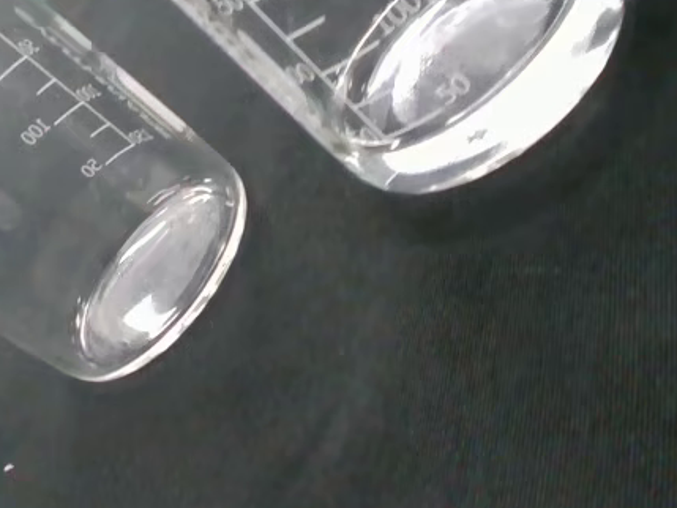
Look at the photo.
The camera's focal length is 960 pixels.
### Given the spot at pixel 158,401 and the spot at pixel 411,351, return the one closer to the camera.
The spot at pixel 411,351 sits closer.

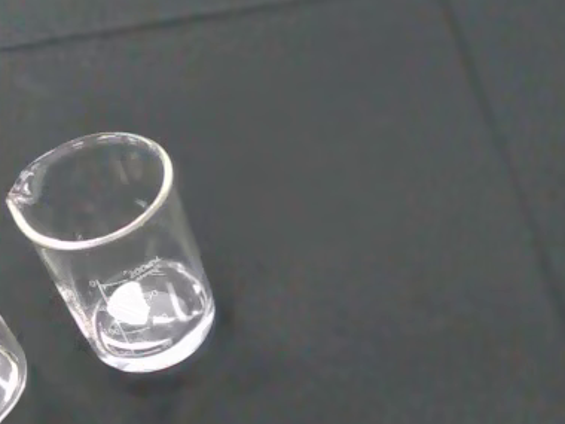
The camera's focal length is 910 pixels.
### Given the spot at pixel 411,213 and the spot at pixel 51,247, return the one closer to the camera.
The spot at pixel 51,247 sits closer.

